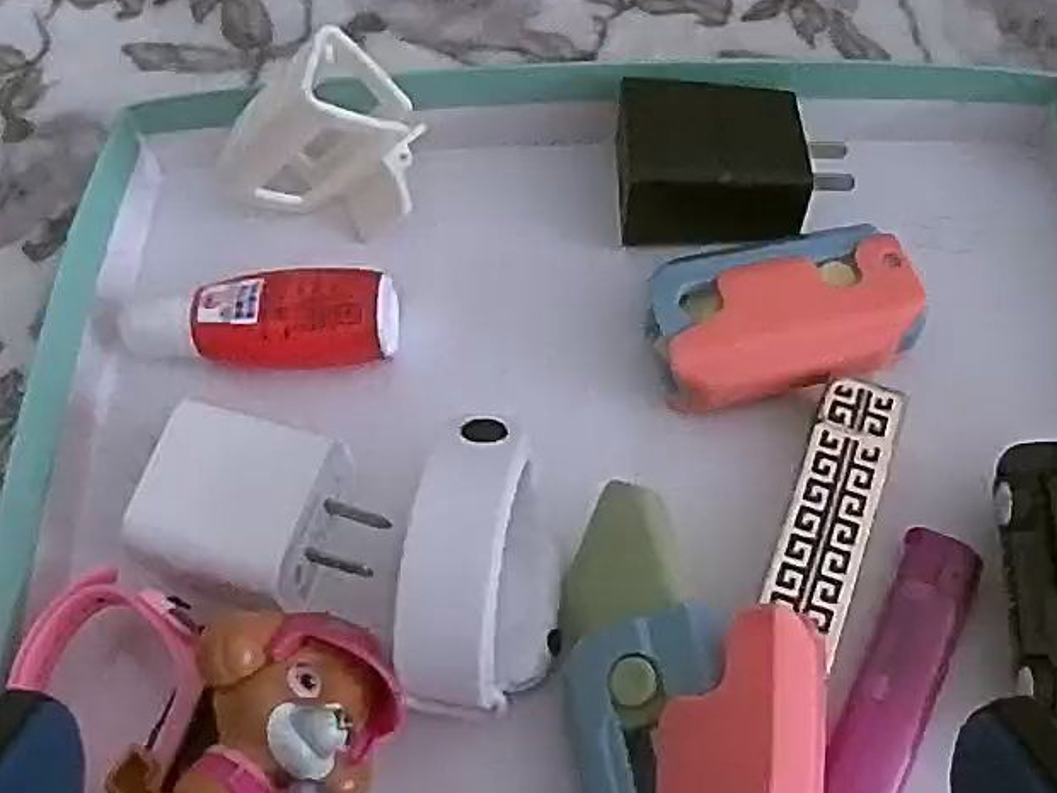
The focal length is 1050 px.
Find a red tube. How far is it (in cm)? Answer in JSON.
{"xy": [295, 319], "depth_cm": 26.3}
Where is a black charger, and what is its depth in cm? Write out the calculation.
Pixel: (710, 157)
Endpoints: (616, 160), (812, 160)
Size in pixels = 812 - 616 = 196 px
Real size: about 5.3 cm
Distance = focal length * real size / size in pixels = 1050 * 5.3 / 196 = 28.4 cm
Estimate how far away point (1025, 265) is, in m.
0.277
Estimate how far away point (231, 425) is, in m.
0.241
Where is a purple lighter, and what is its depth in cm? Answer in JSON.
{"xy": [899, 698], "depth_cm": 21.0}
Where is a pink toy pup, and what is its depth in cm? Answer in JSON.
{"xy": [271, 758], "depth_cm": 19.3}
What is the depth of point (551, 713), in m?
0.227
